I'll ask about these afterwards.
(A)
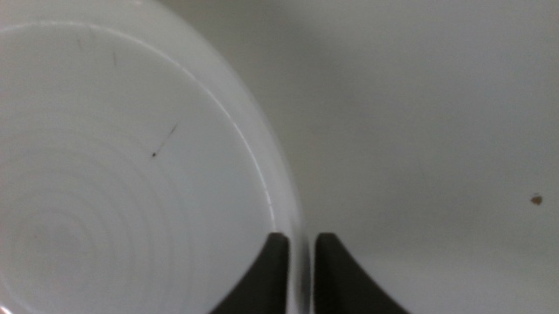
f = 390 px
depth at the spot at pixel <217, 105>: 12.7 cm
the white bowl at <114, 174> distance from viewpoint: 13.3 cm
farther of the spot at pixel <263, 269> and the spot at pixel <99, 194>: The spot at pixel <99, 194>
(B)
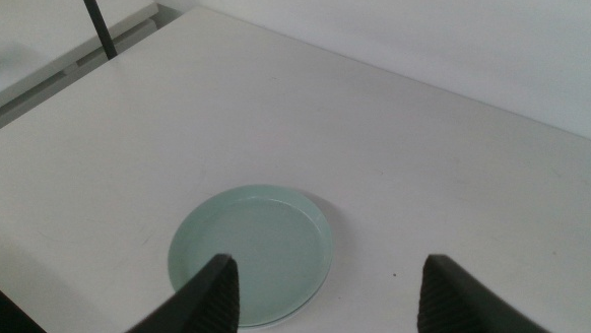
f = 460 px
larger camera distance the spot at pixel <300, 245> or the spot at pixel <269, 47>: The spot at pixel <269, 47>
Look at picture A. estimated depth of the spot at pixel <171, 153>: 12.9 cm
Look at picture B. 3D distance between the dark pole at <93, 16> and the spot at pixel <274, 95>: 35.2 cm
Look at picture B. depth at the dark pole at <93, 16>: 79.5 cm
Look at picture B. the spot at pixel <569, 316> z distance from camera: 45.9 cm
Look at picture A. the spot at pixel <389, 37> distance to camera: 12.1 cm
